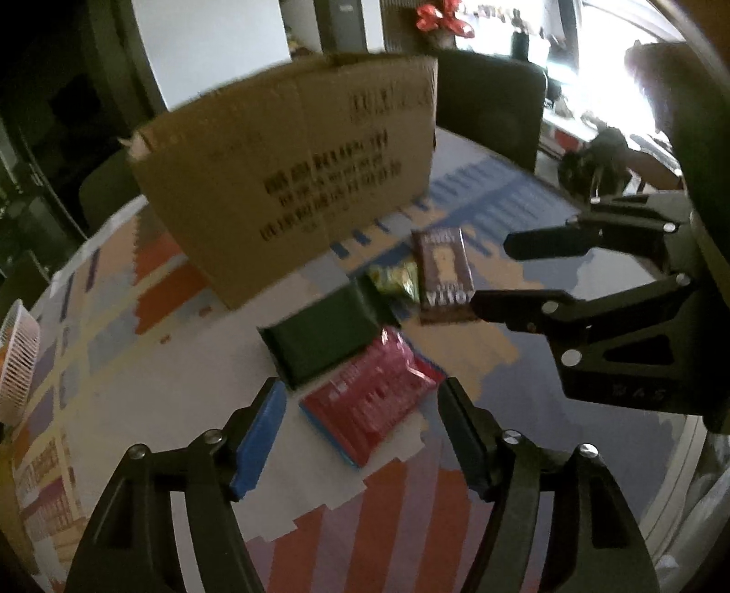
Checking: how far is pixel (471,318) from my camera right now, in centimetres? I'd estimate 19.4 centimetres.
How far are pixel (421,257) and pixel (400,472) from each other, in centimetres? Around 15.9 centimetres, point to point.
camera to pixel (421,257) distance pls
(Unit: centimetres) 21.9 centimetres from the camera.
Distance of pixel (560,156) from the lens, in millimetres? Roughly 1299 millimetres.
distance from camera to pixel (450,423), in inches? About 3.8 inches.
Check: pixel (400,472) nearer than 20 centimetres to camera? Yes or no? Yes
